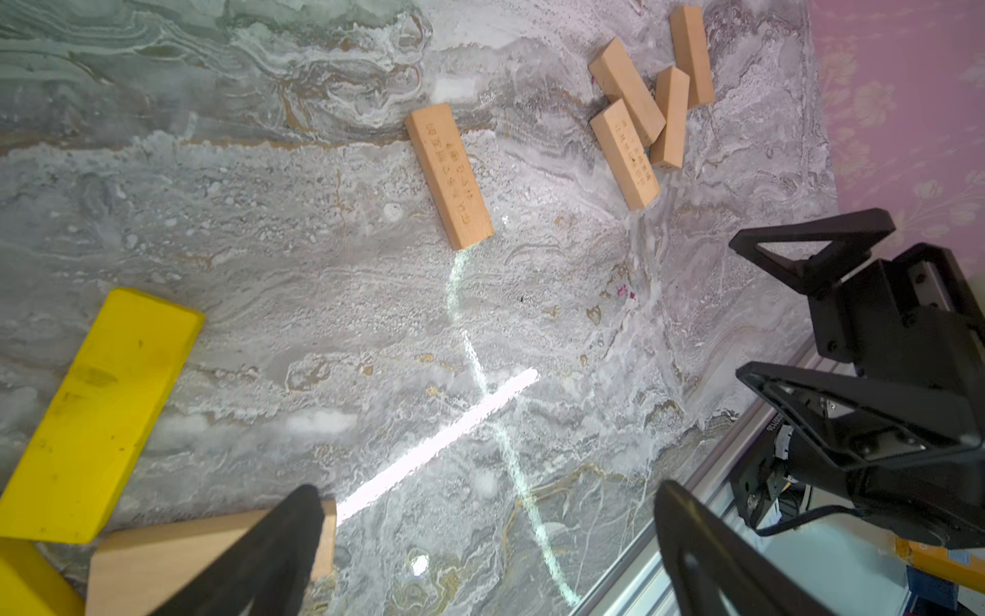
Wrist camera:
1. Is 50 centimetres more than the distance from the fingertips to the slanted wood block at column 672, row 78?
yes
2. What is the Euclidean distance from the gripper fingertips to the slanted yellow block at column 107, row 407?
0.155 metres
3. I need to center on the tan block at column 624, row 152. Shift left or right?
right
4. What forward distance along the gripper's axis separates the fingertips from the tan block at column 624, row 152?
0.219 metres
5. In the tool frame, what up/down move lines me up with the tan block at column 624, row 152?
up by 0.065 metres
